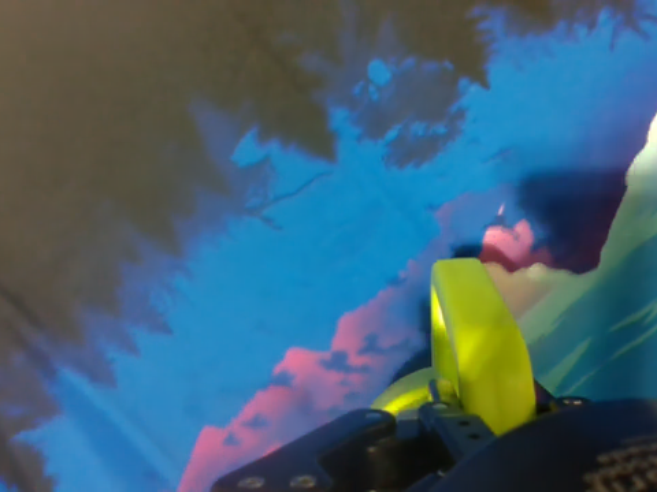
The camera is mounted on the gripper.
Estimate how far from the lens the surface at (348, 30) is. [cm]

I'd say 35.3 centimetres.

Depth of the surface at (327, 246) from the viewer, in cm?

I'd estimate 37.2 centimetres.

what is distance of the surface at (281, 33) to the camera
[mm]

About 356 millimetres.

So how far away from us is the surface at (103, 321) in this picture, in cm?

Roughly 38.9 centimetres.

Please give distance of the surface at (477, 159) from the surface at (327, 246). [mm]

The distance is about 102 millimetres.

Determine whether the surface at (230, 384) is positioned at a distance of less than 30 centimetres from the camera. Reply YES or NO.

NO

